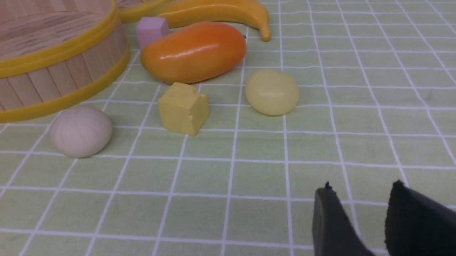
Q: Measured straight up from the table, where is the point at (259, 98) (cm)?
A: 2.2 centimetres
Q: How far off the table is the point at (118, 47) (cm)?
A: 3.0 centimetres
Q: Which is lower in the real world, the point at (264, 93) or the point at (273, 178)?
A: the point at (273, 178)
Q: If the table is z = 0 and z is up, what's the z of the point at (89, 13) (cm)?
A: 2.9 centimetres
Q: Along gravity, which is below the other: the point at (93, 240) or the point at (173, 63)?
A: the point at (93, 240)
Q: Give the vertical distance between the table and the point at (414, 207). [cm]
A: 13.3 centimetres
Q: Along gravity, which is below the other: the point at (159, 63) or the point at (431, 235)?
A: the point at (159, 63)
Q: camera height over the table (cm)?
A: 21.8 centimetres
